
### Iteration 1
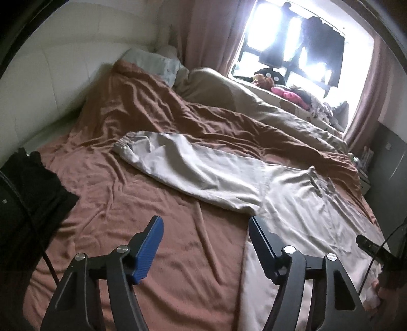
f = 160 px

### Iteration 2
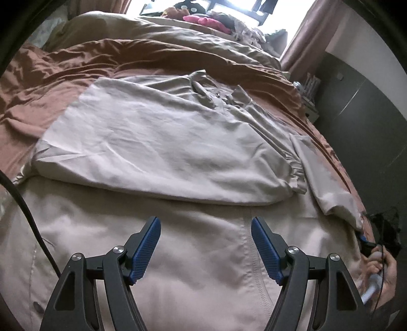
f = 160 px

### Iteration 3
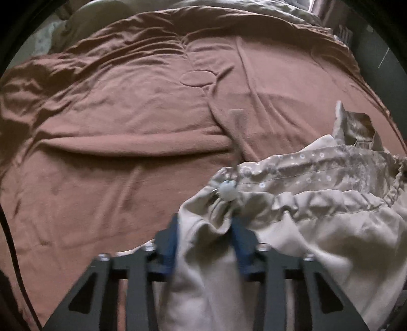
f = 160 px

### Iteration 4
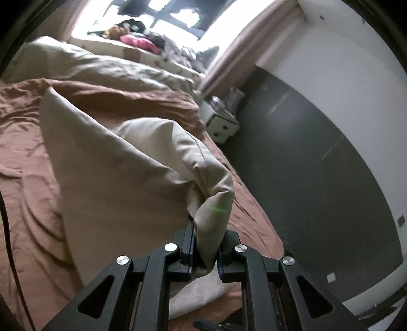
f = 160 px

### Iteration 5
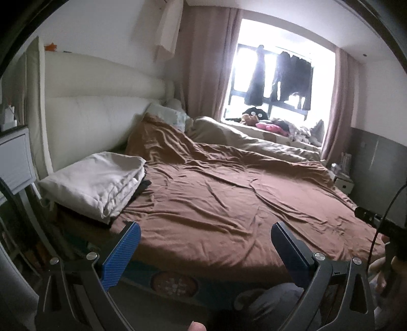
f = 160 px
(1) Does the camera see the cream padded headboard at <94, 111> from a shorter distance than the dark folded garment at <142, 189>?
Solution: No.
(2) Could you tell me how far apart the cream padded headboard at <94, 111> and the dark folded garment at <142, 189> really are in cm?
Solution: 56.3 centimetres.
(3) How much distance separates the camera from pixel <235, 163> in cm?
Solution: 106.5 centimetres.
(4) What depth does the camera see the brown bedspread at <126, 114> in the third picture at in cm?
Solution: 17.1 centimetres.
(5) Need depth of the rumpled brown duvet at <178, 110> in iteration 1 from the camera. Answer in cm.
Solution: 60.7 centimetres.
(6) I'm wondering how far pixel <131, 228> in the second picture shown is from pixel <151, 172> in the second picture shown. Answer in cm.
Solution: 7.2 centimetres.
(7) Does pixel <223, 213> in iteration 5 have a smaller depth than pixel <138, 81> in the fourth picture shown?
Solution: Yes.
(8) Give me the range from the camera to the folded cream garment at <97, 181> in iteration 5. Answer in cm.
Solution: 38.4 centimetres.
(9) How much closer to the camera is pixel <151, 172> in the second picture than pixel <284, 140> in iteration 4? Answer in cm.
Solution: 115.8 centimetres.
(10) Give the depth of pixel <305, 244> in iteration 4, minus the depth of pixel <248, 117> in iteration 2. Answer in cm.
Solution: 78.3 centimetres.
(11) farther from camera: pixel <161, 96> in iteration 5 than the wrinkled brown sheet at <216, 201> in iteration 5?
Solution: Yes.
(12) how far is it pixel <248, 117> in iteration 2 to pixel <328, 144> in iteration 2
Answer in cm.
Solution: 49.5 centimetres.
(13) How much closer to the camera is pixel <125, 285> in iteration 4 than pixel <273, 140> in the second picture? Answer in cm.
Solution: 28.4 centimetres.
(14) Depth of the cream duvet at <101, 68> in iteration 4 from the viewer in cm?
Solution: 58.5 centimetres.
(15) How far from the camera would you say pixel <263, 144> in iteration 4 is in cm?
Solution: 150.0 centimetres.
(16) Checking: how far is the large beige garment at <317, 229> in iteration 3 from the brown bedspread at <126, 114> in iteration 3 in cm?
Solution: 24.2 centimetres.
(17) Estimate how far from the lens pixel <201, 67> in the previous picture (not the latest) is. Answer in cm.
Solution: 154.2 centimetres.
